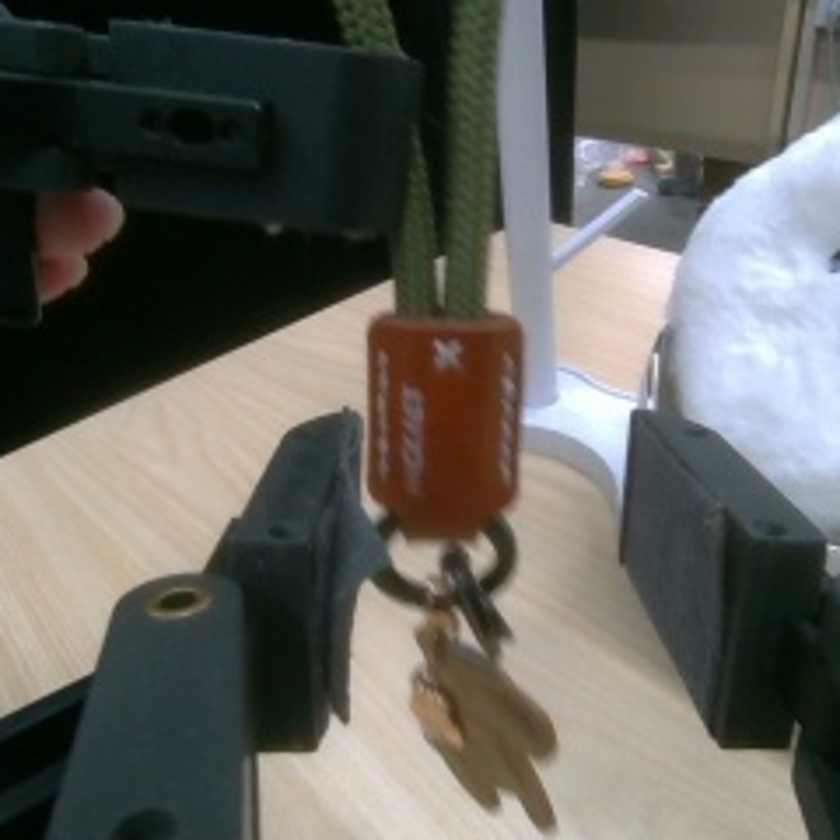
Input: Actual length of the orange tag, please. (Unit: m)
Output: 0.035 meters
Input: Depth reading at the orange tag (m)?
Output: 0.114 meters
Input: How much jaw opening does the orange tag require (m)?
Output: 0.023 meters
